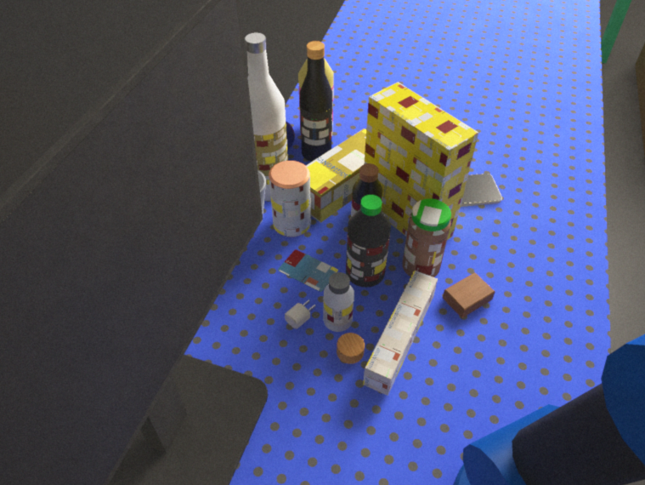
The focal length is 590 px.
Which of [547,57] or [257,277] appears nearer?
[257,277]

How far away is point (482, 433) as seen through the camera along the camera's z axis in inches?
30.87

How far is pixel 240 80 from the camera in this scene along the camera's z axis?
659mm

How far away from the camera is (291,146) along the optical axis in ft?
3.775

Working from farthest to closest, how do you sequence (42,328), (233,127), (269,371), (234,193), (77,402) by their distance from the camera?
(269,371) > (234,193) > (233,127) > (77,402) > (42,328)

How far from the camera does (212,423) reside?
783 millimetres

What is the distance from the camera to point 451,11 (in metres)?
1.547

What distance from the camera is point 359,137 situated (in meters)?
1.088

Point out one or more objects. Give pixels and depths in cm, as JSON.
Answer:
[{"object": "card", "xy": [308, 270], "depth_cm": 96.8}, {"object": "can", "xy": [291, 198], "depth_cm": 94.3}, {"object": "block", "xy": [468, 294], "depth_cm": 90.6}, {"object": "bottle", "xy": [338, 303], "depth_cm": 83.8}]

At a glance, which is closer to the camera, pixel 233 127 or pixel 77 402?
pixel 77 402

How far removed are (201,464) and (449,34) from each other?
3.856 ft

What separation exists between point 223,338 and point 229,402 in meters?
0.112

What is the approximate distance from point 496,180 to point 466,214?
0.115 m

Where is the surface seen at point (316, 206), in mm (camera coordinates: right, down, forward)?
(-10, -63, 1018)

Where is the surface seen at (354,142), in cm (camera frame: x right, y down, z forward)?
(5.9, -18.3, 107.8)

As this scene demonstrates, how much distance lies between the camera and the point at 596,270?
0.969m

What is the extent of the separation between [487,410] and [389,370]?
0.147 m

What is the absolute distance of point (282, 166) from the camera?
95.5 centimetres
